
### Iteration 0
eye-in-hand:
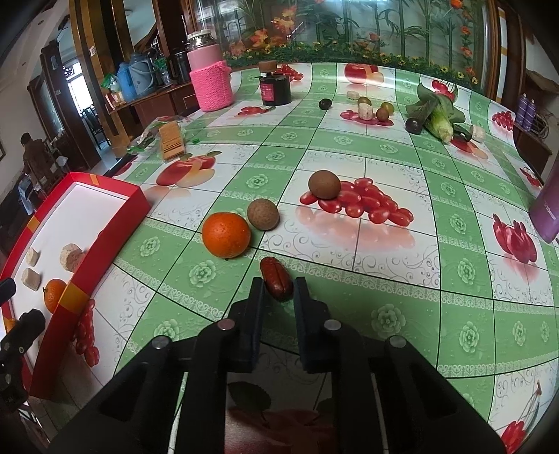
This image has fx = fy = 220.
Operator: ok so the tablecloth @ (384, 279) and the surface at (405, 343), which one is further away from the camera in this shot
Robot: The tablecloth @ (384, 279).
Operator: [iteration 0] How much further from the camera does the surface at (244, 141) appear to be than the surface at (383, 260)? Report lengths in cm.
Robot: 13.2 cm.
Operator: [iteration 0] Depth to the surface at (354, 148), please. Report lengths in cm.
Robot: 22.5 cm.

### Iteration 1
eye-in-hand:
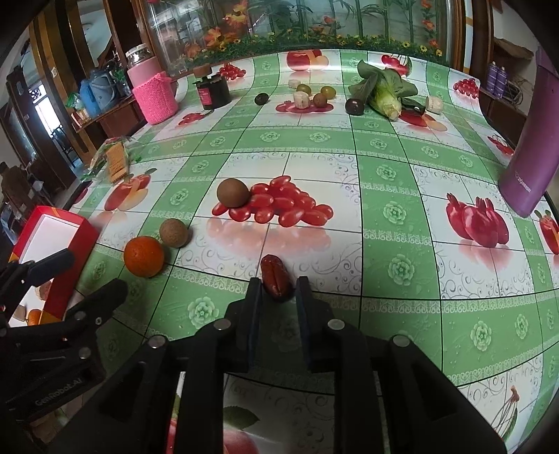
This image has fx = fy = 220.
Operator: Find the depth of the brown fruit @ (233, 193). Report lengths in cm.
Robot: 16.0 cm.
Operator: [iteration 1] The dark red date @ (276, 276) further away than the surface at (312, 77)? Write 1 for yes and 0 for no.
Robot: 0
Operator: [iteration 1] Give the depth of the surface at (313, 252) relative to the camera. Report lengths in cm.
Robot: 14.1 cm.
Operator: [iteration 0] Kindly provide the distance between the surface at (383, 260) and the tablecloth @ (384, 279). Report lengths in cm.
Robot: 1.5 cm.
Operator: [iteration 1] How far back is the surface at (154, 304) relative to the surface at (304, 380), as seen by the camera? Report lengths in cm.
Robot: 3.7 cm.
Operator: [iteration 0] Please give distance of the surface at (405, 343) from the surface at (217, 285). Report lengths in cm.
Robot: 11.6 cm.
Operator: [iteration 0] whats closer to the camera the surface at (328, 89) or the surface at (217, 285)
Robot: The surface at (217, 285).
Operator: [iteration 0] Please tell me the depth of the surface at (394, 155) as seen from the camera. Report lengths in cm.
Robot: 21.2 cm.
